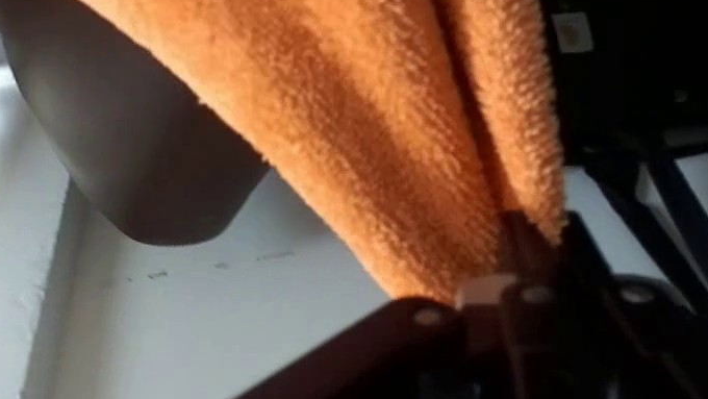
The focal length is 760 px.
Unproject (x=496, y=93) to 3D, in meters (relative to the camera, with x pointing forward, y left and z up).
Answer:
(0.153, -0.029, 0.022)

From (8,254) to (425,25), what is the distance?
0.661m

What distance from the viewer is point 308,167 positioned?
0.562ft

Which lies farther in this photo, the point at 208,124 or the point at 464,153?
the point at 208,124

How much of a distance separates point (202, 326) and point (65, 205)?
0.665 feet

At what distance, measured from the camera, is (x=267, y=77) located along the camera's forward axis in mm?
171

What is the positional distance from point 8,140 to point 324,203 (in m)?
0.741

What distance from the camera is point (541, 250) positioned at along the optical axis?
145 millimetres

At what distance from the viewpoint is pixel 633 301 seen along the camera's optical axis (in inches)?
4.87

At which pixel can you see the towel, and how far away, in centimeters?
(287, 10), 17.0 centimeters

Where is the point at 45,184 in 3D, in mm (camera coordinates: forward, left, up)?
(777, 306, 15)

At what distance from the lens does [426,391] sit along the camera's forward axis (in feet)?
0.393

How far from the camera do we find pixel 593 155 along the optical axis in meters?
0.700

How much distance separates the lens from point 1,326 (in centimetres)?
67.3

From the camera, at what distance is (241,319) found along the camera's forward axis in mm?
663

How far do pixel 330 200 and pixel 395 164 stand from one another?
17 mm

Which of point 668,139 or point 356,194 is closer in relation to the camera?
point 356,194

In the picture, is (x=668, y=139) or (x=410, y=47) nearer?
(x=410, y=47)
